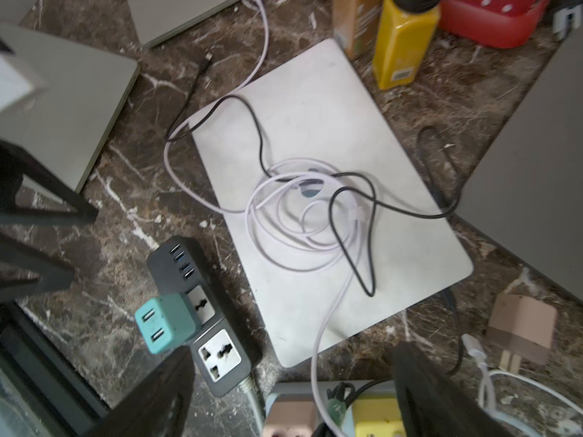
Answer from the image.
Comparing the brownish charger seen at [521, 329] and the spot at [230, 420], the smaller distance from the camera belongs to the brownish charger seen at [521, 329].
Of the spot at [516, 156] and the spot at [215, 45], the one sitting further away is the spot at [215, 45].
The spot at [275, 184] and the spot at [164, 166] differ in depth, and the closer of them is the spot at [275, 184].
Seen from the camera, the spot at [87, 414] lies at a depth of 28.5 cm.
The vector from the brownish charger seen at [521, 329] to the spot at [164, 166] has a length of 40.9 cm.
The spot at [182, 181] has a depth from the camera of 32.0 cm.
